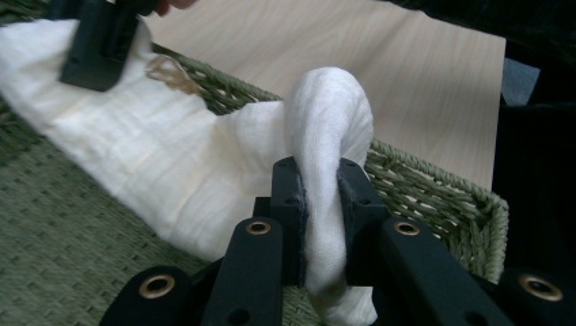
pixel column 303, row 46 or pixel column 106, row 231 nearer to camera
A) pixel column 106, row 231
B) pixel column 303, row 46
Answer: A)
What is the depth value of pixel column 261, row 25?
A) 16.9 inches
B) 10.2 inches
C) 6.2 inches
Answer: A)
How far does pixel column 106, row 231 sit from pixel column 453, row 302?
A) 6.0 inches
B) 17.4 inches
C) 3.5 inches
D) 10.2 inches
Answer: D)
i need the depth for pixel column 453, row 302
A) 1.3 inches
B) 1.9 inches
C) 2.9 inches
Answer: B)
